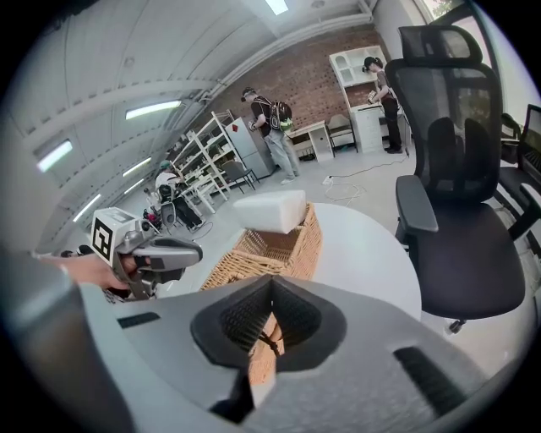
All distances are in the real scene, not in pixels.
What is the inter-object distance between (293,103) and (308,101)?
33.0cm

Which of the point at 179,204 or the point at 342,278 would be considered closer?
the point at 342,278

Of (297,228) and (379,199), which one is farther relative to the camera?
(379,199)

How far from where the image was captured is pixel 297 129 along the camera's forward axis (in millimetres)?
2549

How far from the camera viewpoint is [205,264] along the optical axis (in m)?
1.533

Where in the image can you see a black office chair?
(456, 170)

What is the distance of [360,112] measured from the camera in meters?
1.502

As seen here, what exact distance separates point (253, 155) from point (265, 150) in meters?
0.352

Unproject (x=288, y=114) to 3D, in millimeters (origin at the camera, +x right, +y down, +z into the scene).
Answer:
(243, -1400, 1535)

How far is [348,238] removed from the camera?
23.7 centimetres

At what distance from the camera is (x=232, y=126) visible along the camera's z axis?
7.992ft

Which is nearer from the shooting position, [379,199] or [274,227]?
[274,227]

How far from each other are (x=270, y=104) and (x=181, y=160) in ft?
13.643

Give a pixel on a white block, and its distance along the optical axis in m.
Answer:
(270, 211), 0.183 m

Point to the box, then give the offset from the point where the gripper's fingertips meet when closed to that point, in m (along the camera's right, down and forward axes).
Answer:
(270,246), offset (0.005, 0.026, 0.191)

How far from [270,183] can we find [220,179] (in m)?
2.046

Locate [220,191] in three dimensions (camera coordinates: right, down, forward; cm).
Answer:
(-128.6, -54.4, 303.8)

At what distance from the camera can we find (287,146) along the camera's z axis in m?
2.006

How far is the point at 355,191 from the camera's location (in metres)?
1.293

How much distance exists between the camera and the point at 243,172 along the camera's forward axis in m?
2.484
